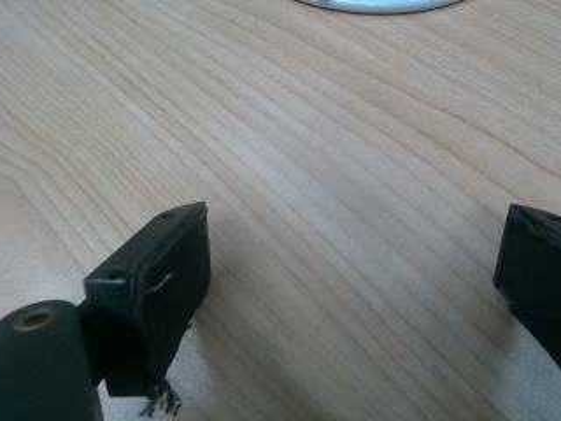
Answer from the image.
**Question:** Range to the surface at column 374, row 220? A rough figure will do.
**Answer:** Approximately 11 cm.

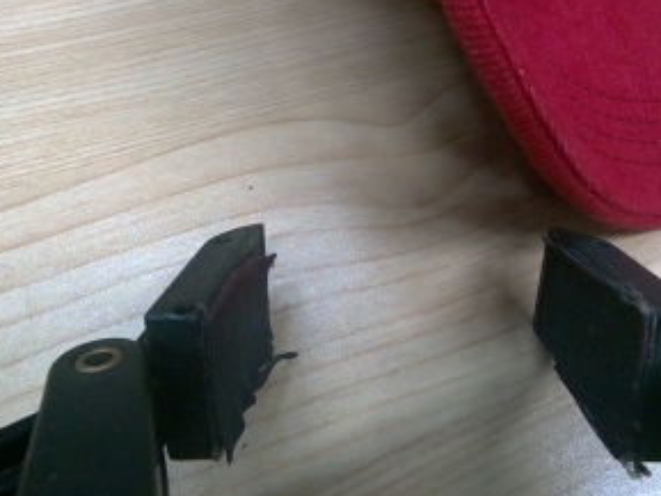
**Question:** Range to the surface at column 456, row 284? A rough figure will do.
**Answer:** Approximately 12 cm.

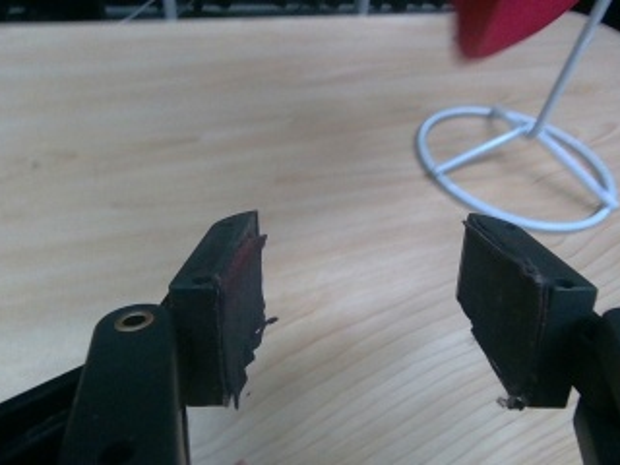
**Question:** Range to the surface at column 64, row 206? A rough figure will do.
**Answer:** Approximately 22 cm.

